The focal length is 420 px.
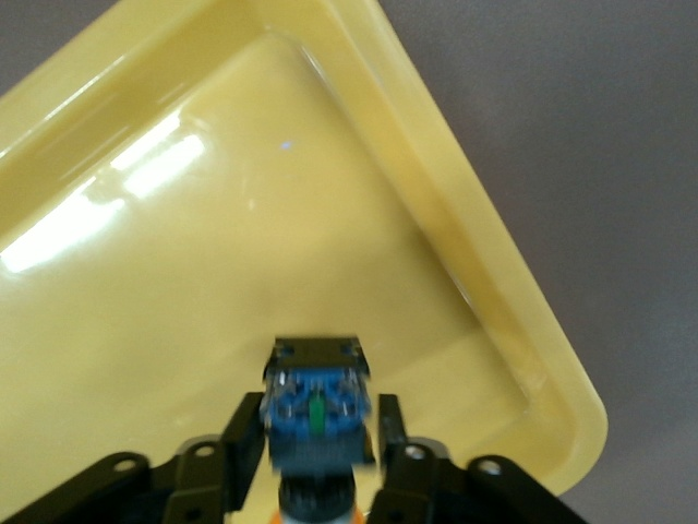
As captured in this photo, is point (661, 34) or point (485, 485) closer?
point (485, 485)

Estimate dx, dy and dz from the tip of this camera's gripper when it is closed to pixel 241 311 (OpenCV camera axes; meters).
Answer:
(-0.038, -0.038, 0.025)

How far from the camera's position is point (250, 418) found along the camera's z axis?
0.139 metres

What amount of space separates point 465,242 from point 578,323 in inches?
3.46

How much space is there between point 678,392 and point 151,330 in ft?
0.901

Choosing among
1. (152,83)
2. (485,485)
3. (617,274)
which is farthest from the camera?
(617,274)

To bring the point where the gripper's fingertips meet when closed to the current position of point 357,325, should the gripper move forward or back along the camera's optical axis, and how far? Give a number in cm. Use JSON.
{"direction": "forward", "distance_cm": 3.3}

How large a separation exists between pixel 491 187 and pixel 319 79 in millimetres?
85

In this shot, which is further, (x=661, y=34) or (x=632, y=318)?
(x=632, y=318)

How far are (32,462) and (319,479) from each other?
15.3 cm

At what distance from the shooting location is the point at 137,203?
6.68 inches

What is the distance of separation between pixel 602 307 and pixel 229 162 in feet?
0.615

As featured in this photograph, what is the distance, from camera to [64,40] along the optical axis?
0.151 m

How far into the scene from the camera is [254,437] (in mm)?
141

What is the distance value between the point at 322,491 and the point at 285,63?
0.156 metres

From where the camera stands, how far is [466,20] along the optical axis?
161 millimetres

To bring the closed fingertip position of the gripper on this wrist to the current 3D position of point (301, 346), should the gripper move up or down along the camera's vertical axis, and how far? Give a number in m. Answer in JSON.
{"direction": "up", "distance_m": 0.030}

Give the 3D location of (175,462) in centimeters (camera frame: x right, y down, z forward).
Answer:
(-5.0, 5.7, 11.9)

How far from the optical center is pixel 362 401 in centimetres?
14.0

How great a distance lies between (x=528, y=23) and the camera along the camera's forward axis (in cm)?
16.3

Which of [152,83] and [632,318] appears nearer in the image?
[152,83]

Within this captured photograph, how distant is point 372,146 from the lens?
169 millimetres

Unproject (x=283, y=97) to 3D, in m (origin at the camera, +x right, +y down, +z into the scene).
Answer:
(-0.027, -0.064, 0.163)

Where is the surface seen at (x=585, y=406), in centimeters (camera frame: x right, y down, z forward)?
(10.8, 6.6, 19.3)

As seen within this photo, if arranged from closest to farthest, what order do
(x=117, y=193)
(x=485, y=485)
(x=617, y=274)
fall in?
(x=485, y=485) → (x=117, y=193) → (x=617, y=274)

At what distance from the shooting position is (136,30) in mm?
128

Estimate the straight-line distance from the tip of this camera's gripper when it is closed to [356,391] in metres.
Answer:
0.032
